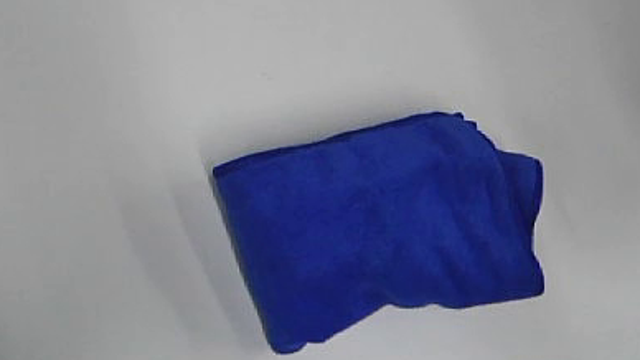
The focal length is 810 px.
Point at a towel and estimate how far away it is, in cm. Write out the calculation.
Pixel: (388, 228)
Endpoints: (366, 128), (407, 308)
Apparent span = sqrt((407 - 366)**2 + (308 - 128)**2) = 185 px
Real span ~ 10.0 cm
Distance from the camera = focal length * real span / apparent span = 810 * 10.0 / 185 = 43.8 cm
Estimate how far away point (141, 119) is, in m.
0.447
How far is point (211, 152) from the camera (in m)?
0.455
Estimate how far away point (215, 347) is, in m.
0.436
